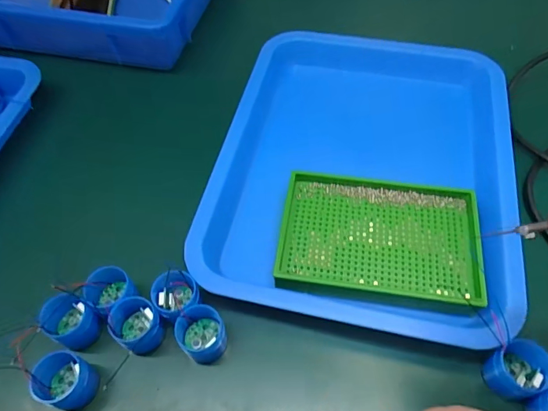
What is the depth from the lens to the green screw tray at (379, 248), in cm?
30.4
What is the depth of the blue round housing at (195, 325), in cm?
27.2
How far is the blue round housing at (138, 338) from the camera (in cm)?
27.6
